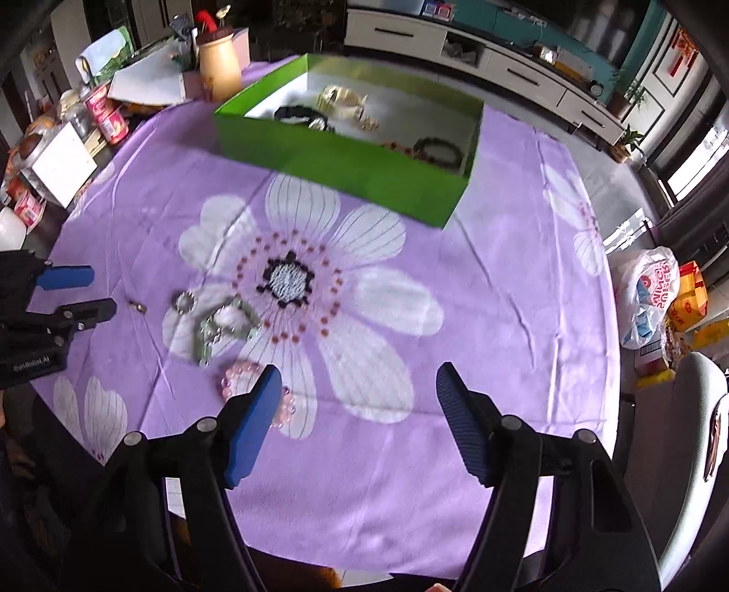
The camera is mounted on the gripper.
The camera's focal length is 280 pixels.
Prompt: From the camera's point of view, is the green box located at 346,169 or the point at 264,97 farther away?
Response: the point at 264,97

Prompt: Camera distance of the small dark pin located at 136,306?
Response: about 21.0 cm

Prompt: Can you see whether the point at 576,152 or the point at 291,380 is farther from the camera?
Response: the point at 576,152

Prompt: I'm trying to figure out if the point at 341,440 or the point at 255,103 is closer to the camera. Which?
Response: the point at 341,440

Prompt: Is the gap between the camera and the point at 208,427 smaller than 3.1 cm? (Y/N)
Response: N

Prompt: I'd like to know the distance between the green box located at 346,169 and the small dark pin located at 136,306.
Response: about 24.6 cm

